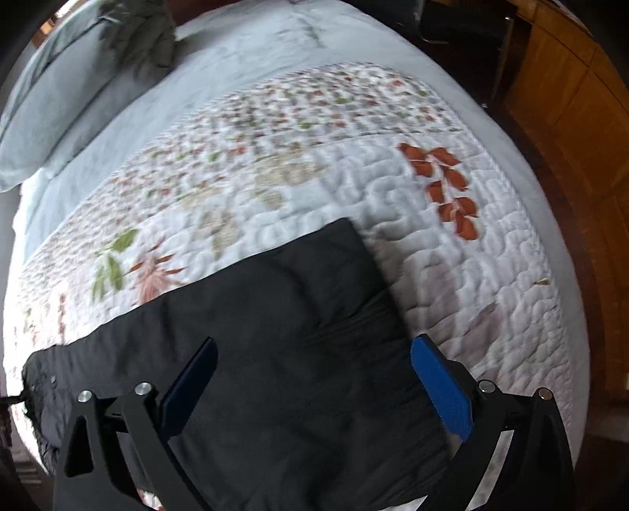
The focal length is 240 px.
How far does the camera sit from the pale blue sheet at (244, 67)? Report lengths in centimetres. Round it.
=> 28 cm.
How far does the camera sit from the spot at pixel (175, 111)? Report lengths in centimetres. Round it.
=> 29 cm.
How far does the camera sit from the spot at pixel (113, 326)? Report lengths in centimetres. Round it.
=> 18 cm.
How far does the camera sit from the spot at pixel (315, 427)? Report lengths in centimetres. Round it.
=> 12 cm.
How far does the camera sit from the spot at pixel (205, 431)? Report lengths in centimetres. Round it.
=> 14 cm.
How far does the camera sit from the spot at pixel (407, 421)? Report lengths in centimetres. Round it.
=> 11 cm.
